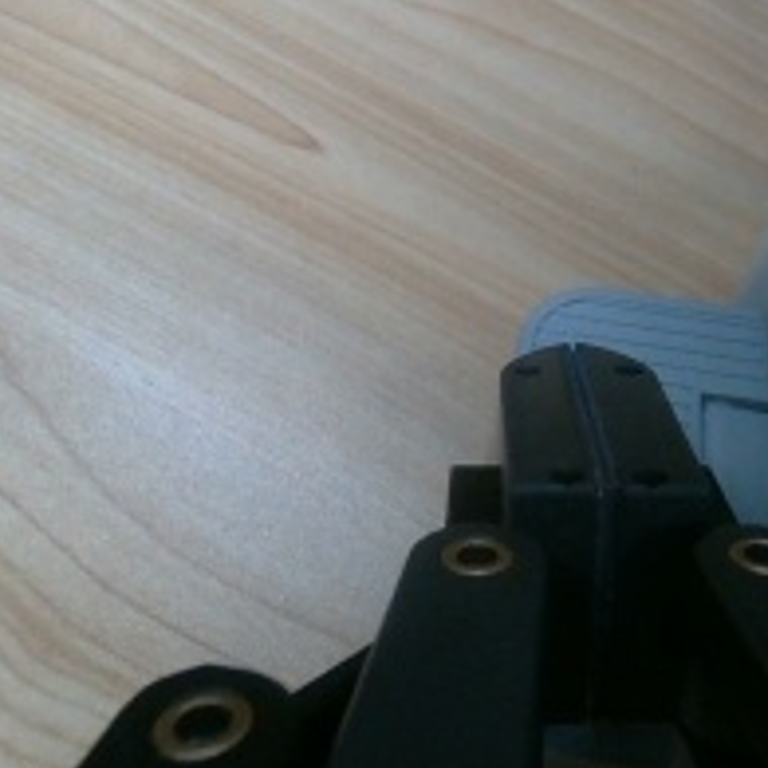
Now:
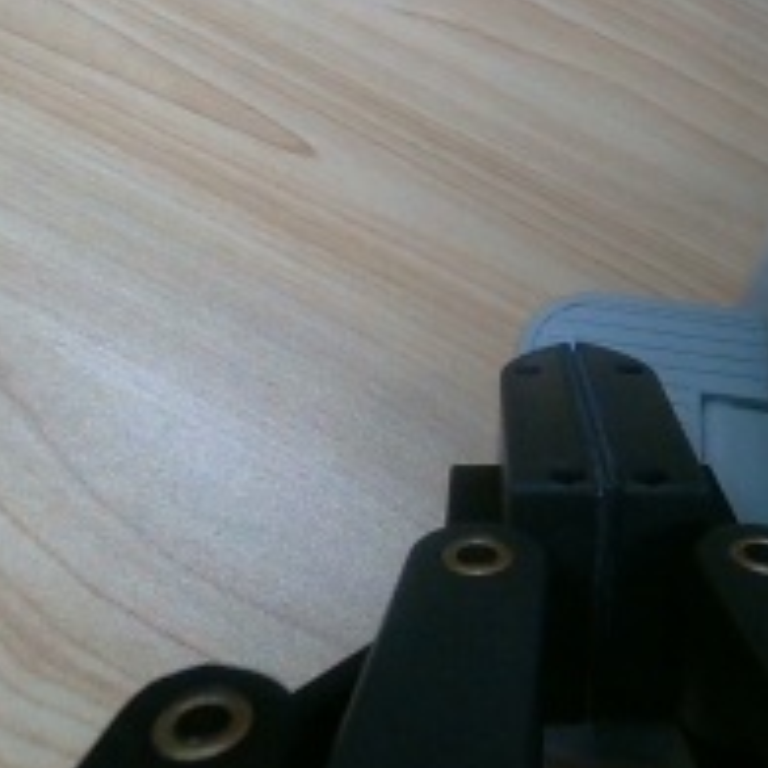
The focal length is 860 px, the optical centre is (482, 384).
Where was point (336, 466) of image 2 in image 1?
[341, 465]
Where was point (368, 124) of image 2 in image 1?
[374, 119]
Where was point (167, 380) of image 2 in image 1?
[175, 377]
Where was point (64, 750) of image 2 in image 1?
[76, 741]
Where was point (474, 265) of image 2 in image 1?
[478, 265]
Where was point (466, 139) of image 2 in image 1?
[472, 136]
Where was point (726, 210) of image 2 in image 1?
[728, 211]
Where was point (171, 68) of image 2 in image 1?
[178, 60]
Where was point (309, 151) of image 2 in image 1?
[316, 147]
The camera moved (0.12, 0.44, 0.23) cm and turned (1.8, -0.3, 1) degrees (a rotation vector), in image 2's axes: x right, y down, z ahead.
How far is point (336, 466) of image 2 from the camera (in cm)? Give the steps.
In image 1: (341, 465)
Lens distortion: small
Corrected for the turn = (341, 465) rotated by (-1.8, 0.3, -1) degrees = (347, 495)
Parallax in y = 495 - 466 = 29 px
Pixels from centre = 495 - 384 = 111 px
Depth = (focal length × move down - pixels from centre × move ahead) / parallax = (860 × 0.44 - 111 × 0.23) / 29 = (378.4 - 25.53) / 29 = 352.87 / 29 = 12.2 cm
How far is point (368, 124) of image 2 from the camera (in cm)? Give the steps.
In image 1: (374, 119)
Lens distortion: small
Corrected for the turn = (374, 119) rotated by (-1.8, 0.3, -1) degrees = (375, 150)
Parallax in y = 150 - 124 = 26 px
Pixels from centre = 150 - 384 = -234 px
Depth = (focal length × move down - pixels from centre × move ahead) / parallax = (860 × 0.44 - (-234) × 0.23) / 26 = (378.4 - (-53.82)) / 26 = 432.22 / 26 = 16.6 cm
